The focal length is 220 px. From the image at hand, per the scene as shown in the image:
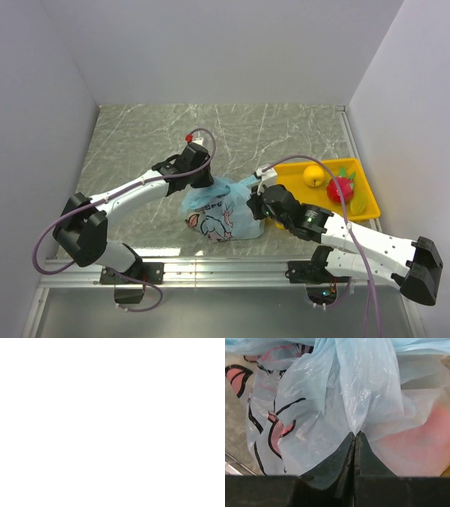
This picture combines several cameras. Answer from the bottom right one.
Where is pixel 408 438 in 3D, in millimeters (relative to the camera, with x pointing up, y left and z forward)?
(-14, -65, 196)

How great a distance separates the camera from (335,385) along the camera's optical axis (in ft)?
0.493

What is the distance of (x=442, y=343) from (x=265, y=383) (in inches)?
6.20

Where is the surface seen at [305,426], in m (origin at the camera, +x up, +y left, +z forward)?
(-0.003, 0.024, 0.173)

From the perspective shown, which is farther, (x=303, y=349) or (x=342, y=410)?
(x=303, y=349)

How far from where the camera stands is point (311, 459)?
16.9 cm

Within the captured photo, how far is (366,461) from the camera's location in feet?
0.310

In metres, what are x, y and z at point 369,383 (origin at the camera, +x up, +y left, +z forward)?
(0.024, -0.020, 0.136)

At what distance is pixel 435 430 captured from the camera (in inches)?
8.04

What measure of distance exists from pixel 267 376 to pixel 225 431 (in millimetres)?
174

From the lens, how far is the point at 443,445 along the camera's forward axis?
21.1 centimetres

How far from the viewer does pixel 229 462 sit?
0.338 meters

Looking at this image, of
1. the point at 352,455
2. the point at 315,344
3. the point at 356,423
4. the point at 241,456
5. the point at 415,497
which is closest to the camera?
the point at 415,497

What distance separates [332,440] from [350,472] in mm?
77

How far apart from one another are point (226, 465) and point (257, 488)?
0.340m

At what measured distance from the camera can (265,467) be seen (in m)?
0.222

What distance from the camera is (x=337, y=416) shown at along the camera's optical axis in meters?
0.154

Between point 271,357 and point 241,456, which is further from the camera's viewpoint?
point 241,456

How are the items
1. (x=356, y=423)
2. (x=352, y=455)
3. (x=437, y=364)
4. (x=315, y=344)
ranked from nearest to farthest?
(x=352, y=455) → (x=356, y=423) → (x=315, y=344) → (x=437, y=364)

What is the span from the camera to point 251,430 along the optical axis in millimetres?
228

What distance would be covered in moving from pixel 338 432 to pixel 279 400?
0.053m
